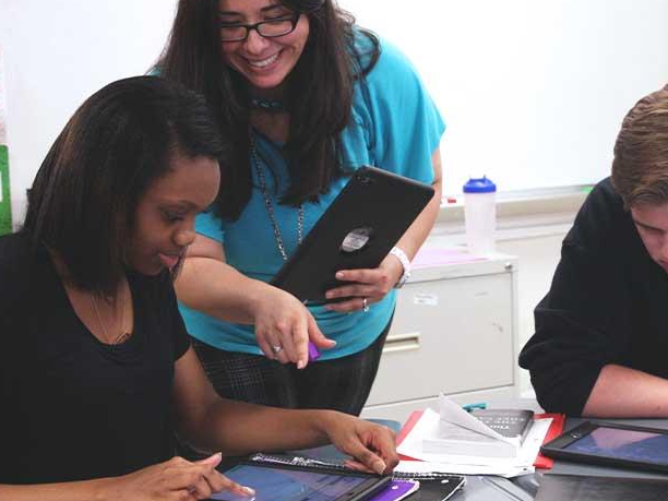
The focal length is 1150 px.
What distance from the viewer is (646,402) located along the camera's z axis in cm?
159

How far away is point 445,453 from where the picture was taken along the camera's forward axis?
1.48 m

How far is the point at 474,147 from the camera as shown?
332cm

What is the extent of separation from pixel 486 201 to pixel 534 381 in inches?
60.8

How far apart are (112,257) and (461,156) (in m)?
2.07

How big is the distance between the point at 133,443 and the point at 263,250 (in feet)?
1.50

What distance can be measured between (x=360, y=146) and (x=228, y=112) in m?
0.23

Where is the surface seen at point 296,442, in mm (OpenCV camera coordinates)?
(-49, 251, 1510)

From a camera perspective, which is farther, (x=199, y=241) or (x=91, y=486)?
(x=199, y=241)

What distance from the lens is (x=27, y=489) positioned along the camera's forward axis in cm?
128

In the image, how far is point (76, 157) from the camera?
1278mm

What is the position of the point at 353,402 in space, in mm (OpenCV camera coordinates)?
(31, 244, 1857)

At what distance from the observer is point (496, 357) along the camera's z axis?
9.84ft

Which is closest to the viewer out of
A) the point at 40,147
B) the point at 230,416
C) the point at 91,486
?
the point at 91,486

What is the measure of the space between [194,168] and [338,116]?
43 cm

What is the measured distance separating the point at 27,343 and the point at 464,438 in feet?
1.84

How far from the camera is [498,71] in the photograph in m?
3.31

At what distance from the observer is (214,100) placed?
1680 mm

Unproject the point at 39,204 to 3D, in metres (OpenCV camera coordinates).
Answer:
(-0.34, -0.05, 1.34)

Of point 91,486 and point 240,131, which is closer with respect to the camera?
point 91,486

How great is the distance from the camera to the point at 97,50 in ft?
9.41

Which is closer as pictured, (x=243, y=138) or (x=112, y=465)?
(x=112, y=465)

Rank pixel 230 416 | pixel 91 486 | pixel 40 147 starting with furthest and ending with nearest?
pixel 40 147 > pixel 230 416 > pixel 91 486
